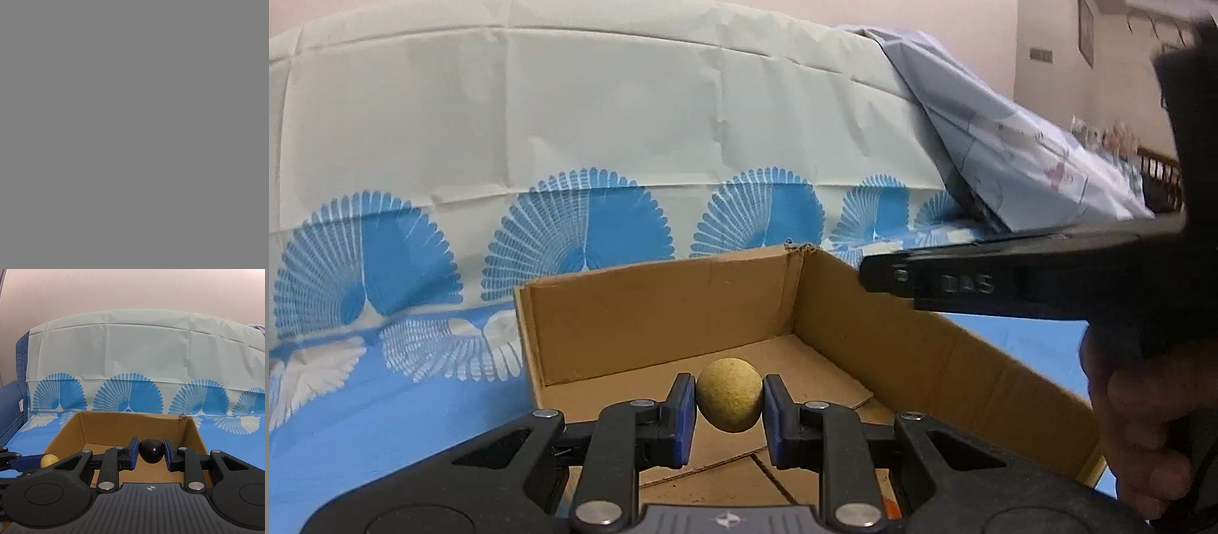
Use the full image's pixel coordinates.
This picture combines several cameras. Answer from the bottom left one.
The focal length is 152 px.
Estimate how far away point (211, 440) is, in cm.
46.6
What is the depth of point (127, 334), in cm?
53.2
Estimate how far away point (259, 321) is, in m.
0.662
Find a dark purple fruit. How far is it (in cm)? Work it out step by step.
Location: (151, 451)
Edge pixels: (151, 438), (151, 463)
Span in the image = 463 - 438 = 25 px
True span ≈ 2.2 cm
Distance = focal length × true span / span in the image = 152 × 2.2 / 25 = 13.4 cm
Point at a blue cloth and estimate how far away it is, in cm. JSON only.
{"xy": [255, 452], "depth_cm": 39.5}
